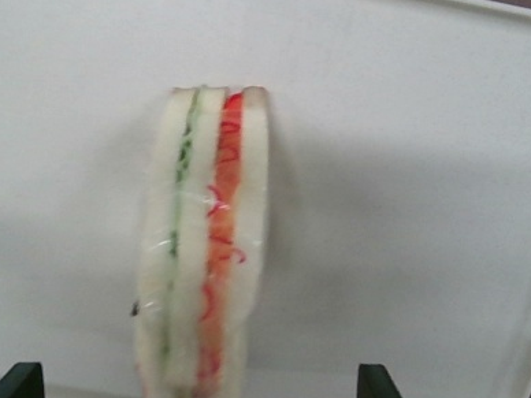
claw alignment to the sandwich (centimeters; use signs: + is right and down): [-0.4, -1.1]
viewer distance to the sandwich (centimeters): 20.4
